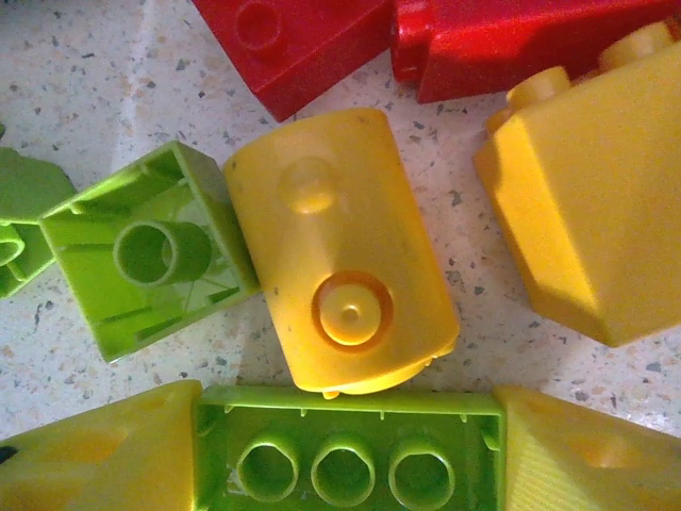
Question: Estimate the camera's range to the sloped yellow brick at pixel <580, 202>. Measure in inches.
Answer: Roughly 2.4 in from the viewpoint.

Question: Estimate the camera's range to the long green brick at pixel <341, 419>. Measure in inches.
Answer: Roughly 3.5 in from the viewpoint.

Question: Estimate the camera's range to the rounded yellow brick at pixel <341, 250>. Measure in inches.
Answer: Roughly 2.6 in from the viewpoint.

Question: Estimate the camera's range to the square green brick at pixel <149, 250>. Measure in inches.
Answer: Roughly 3.4 in from the viewpoint.

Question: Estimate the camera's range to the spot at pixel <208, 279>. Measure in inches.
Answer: Roughly 3.7 in from the viewpoint.

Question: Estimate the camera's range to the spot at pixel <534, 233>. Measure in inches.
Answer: Roughly 2.8 in from the viewpoint.

